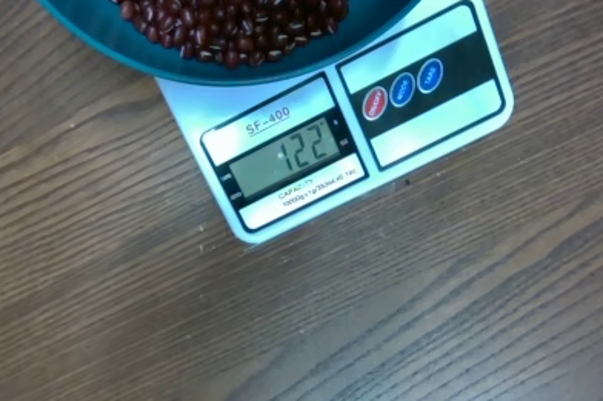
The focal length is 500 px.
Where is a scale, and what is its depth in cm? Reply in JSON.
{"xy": [302, 140], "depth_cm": 24.7}
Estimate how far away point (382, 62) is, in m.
0.237
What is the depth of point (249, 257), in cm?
27.7
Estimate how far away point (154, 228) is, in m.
0.276
